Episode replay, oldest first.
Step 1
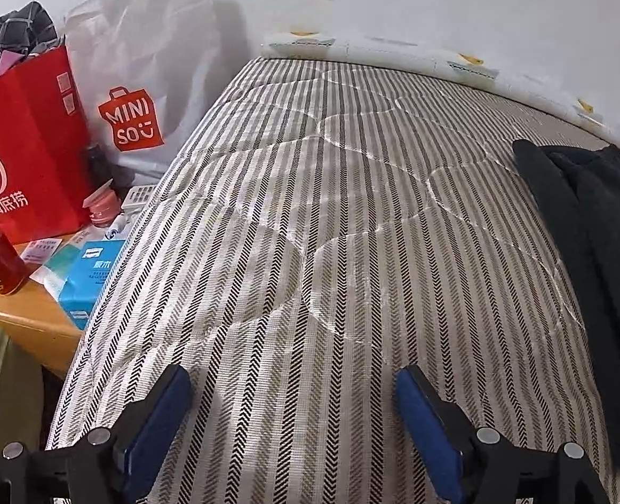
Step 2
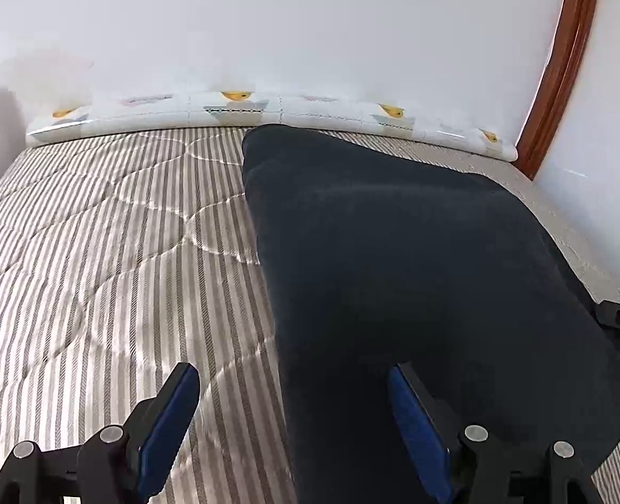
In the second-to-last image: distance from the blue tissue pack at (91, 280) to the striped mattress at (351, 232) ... 257mm.
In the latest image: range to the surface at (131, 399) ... 142mm.
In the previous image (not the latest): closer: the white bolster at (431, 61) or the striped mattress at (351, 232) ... The striped mattress.
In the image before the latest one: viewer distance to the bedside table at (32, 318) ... 298mm.
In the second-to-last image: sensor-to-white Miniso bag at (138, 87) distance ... 336mm.
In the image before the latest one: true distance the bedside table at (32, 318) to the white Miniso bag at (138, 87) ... 321mm.
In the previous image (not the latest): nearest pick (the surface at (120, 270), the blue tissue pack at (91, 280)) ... The surface at (120, 270).
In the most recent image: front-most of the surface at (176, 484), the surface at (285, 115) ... The surface at (176, 484).
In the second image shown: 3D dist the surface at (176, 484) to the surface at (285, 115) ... 433mm.
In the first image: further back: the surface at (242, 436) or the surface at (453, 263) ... The surface at (453, 263).
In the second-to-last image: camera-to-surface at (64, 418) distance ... 91mm.
